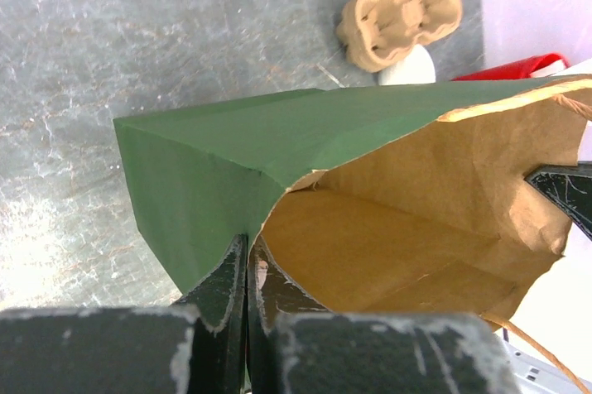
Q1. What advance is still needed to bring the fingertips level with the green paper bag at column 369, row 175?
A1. 14.2cm forward.

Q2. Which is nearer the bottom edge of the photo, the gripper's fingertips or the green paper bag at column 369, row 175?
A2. The gripper's fingertips are nearer the bottom of the photo than the green paper bag at column 369, row 175.

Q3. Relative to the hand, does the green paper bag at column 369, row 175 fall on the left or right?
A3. Right, I think.

